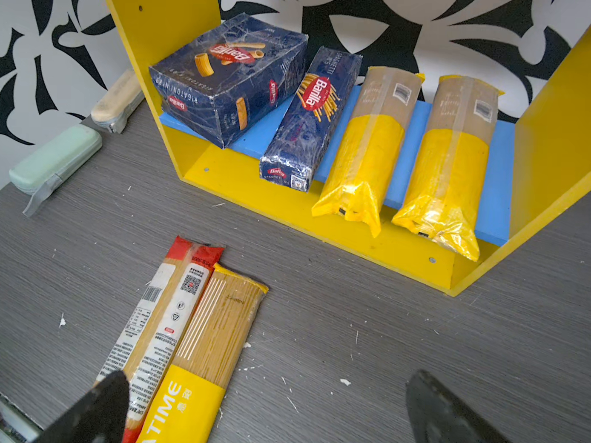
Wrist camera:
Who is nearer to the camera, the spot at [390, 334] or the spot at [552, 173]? spot at [552, 173]
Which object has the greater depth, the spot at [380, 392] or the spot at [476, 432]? spot at [380, 392]
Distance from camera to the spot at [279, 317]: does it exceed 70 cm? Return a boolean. False
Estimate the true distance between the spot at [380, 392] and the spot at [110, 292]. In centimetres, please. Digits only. 41.3
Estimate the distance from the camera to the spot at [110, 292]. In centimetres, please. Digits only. 42.5
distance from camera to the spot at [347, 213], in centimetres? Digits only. 31.6
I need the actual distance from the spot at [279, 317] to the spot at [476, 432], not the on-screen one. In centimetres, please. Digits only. 36.5
